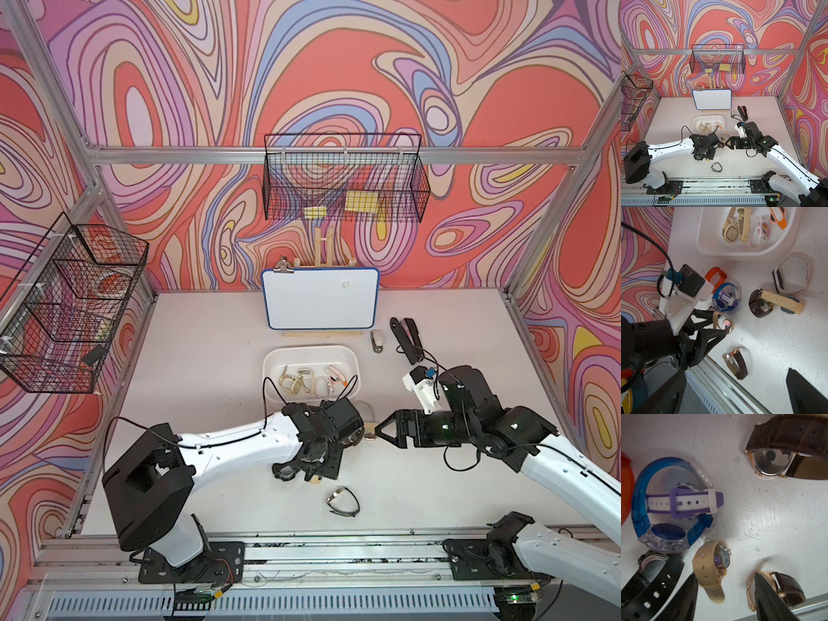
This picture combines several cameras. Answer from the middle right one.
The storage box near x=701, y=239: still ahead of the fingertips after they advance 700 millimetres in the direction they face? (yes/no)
No

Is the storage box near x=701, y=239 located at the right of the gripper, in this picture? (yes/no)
No

